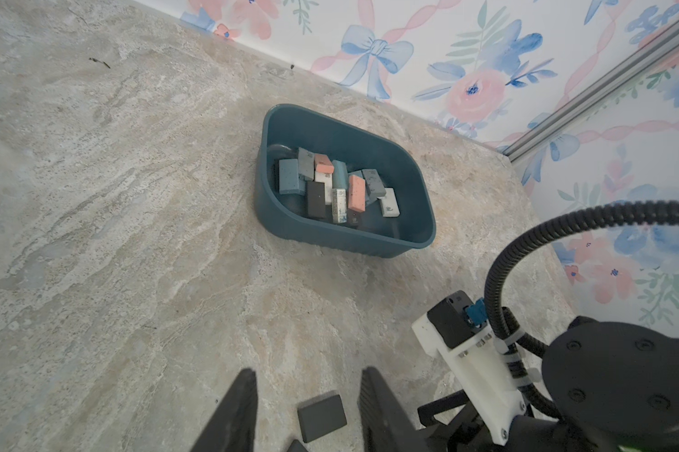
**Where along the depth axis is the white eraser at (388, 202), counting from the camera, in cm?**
46.8 cm.

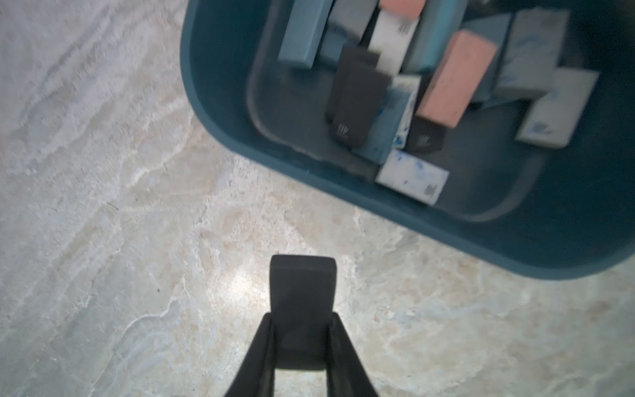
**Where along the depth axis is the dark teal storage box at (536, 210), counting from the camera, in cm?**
14.6 cm.

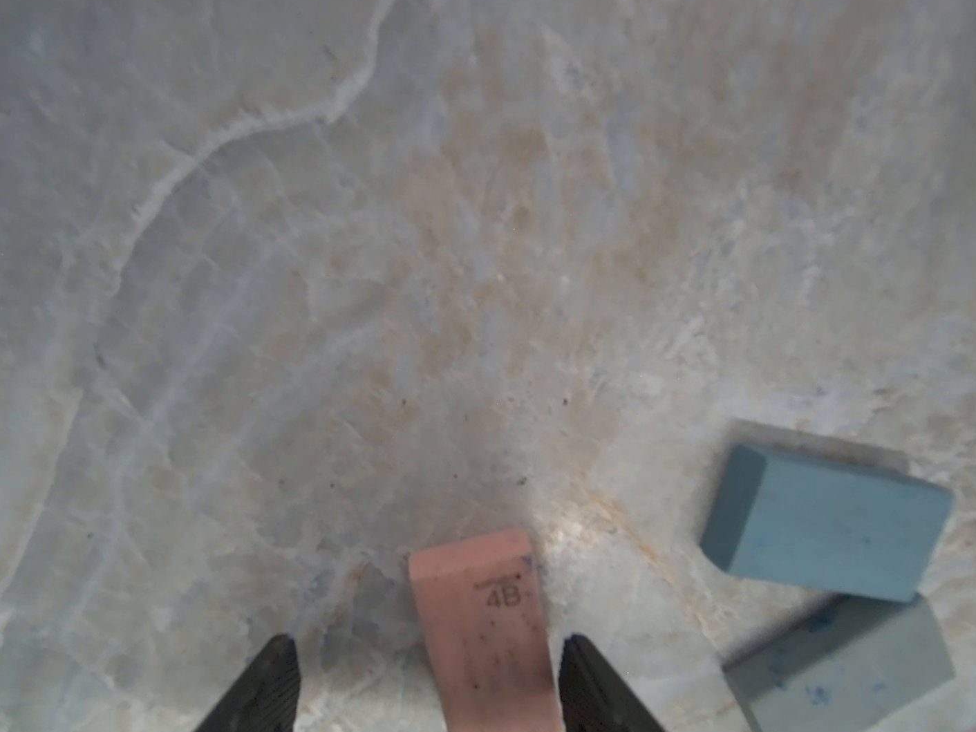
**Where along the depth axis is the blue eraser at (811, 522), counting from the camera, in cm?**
9.3 cm.

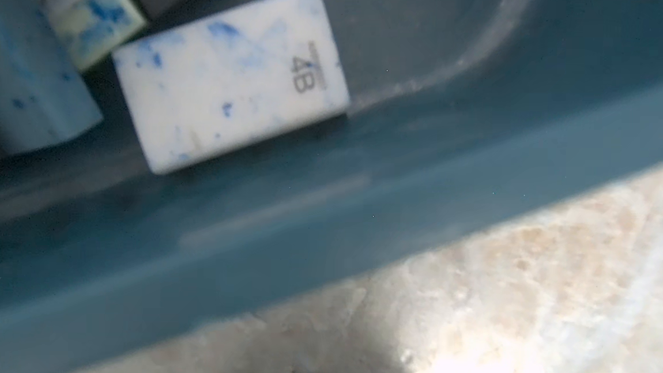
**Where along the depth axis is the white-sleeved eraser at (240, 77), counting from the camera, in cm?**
7.9 cm.

